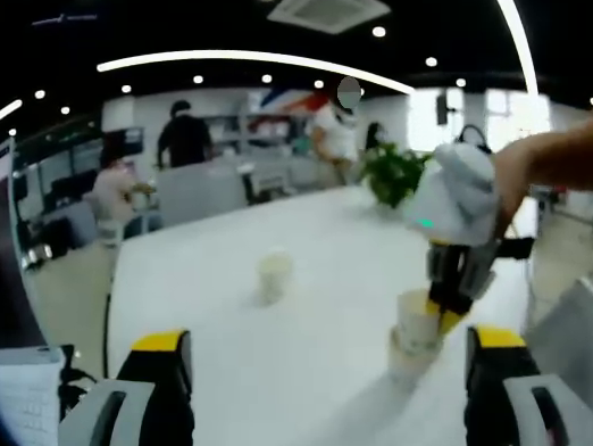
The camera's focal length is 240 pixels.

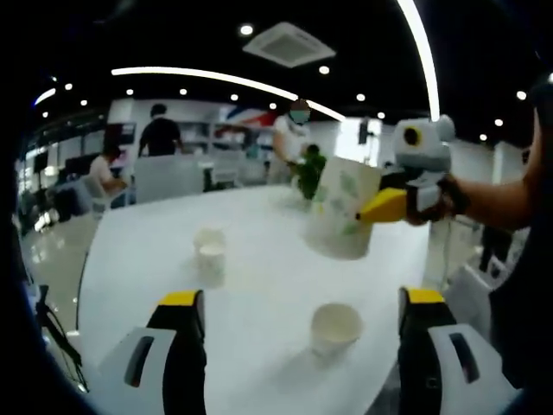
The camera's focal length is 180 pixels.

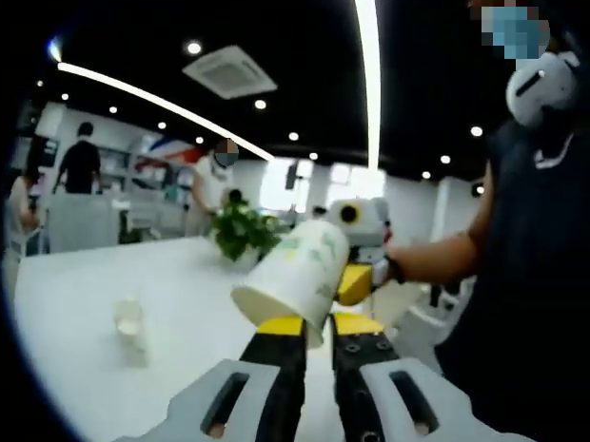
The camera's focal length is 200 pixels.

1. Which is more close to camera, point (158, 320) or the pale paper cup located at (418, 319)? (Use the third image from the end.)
pale paper cup located at (418, 319)
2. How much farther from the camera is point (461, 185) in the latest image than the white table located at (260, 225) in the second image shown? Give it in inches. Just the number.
120.6
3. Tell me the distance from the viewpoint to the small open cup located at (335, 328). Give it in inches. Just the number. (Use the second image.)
8.0
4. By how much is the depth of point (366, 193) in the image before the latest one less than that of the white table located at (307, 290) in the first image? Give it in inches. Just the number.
15.0
